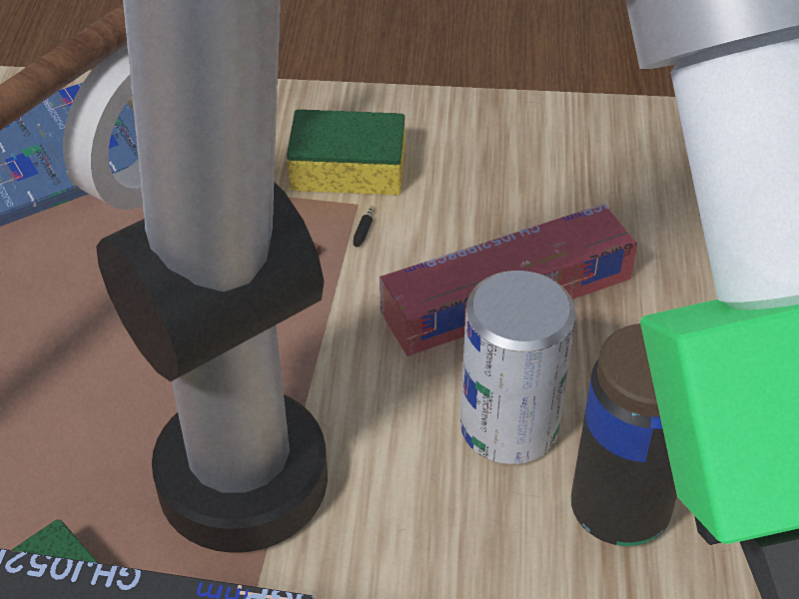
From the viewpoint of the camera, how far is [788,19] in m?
0.33

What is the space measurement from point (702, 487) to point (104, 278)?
0.42m

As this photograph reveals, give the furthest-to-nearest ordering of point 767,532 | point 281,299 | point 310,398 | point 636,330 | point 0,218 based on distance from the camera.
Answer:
point 0,218
point 310,398
point 636,330
point 281,299
point 767,532

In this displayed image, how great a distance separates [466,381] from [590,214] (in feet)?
0.68

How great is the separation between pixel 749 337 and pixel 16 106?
51.9cm

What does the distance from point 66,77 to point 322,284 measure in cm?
21.4

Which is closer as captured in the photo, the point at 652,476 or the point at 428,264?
the point at 652,476

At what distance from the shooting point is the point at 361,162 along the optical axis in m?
0.99

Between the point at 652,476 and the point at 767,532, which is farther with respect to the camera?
the point at 652,476

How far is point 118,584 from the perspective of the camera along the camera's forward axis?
0.47m

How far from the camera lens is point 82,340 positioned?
35.95 inches

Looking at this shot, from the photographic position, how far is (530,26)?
222.6cm

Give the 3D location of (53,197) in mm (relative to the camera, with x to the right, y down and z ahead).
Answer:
(-270, -80, 1001)

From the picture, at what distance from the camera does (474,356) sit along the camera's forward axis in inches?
30.68

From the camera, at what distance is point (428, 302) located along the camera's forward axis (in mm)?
887

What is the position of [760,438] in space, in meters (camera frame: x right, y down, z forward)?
(0.098, 0.038, 0.347)

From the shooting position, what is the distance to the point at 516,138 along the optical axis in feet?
3.50

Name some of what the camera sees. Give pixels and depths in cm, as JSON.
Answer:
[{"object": "plug", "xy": [363, 228], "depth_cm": 98.0}, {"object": "sponge", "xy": [347, 152], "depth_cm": 99.5}]
